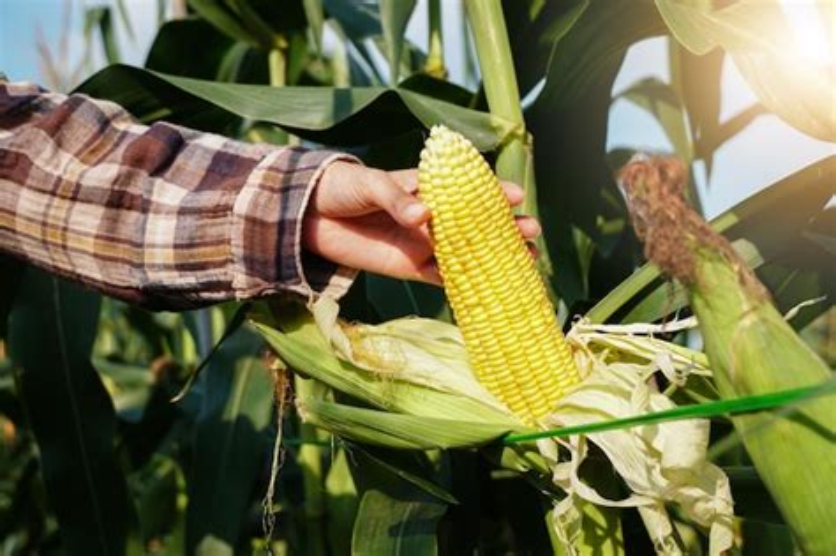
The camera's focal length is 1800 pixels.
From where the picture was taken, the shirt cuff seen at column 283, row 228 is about 43.2 in away.
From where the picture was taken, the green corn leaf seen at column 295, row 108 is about 48.0 in away.
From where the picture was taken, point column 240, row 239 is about 43.8 in away.
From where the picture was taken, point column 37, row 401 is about 59.4 in away.
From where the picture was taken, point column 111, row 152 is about 46.7 in away.
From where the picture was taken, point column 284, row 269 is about 43.3 in away.
